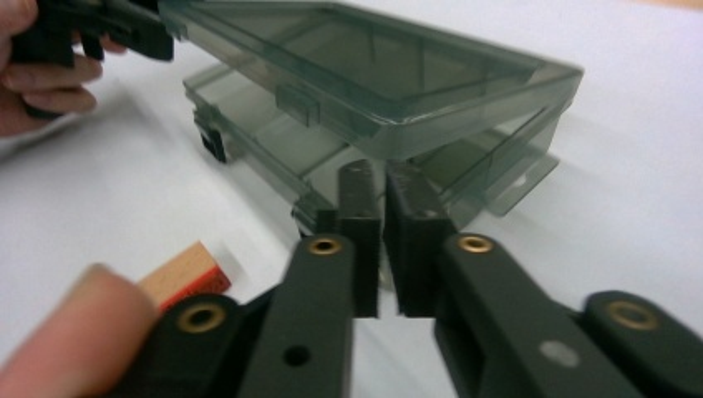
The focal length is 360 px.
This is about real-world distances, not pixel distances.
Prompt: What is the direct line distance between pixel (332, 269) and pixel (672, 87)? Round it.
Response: Roughly 27 cm.

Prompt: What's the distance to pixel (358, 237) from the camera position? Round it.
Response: Roughly 8 cm.

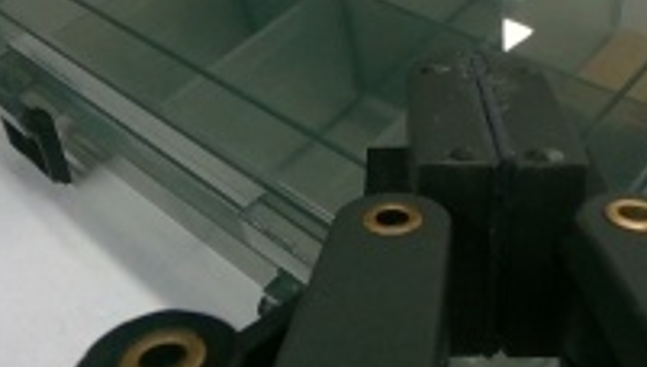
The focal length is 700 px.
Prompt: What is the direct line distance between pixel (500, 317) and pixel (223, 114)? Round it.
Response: Roughly 10 cm.

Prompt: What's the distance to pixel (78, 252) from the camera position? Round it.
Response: Roughly 19 cm.

